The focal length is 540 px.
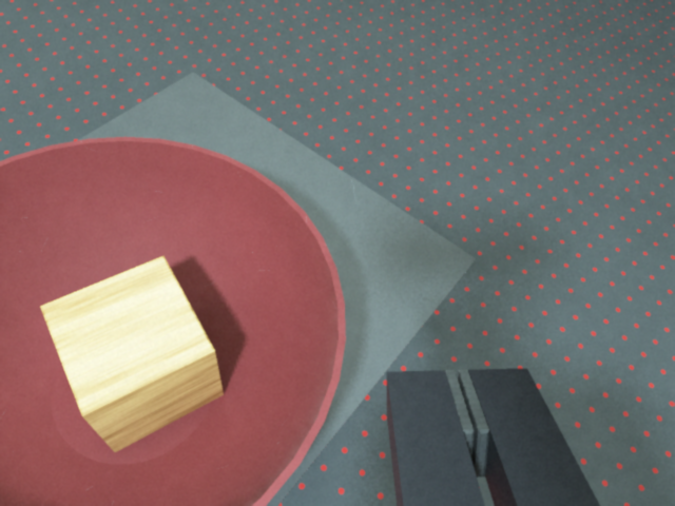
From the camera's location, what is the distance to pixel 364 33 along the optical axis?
480 millimetres

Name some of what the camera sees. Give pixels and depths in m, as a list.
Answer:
- bowl (230, 285): 0.300 m
- block (134, 352): 0.228 m

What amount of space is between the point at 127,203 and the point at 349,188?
5.81 inches

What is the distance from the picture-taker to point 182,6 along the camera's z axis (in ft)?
1.556

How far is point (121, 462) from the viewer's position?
256 millimetres

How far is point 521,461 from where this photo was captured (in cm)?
8.8

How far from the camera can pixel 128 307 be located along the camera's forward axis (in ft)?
0.784

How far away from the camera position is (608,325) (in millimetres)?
334

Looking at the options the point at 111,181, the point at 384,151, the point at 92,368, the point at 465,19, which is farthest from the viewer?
the point at 465,19

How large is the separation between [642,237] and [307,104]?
0.262 meters

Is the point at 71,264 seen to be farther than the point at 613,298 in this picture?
No

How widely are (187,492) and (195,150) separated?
0.161m

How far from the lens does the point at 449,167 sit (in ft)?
1.304

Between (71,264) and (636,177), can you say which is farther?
(636,177)

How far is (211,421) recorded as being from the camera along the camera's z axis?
270mm

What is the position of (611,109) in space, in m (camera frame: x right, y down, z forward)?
(0.231, -0.121, 0.456)

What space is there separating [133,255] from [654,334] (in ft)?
1.034

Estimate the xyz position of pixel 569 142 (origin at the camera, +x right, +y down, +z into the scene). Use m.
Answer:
(0.182, -0.087, 0.426)
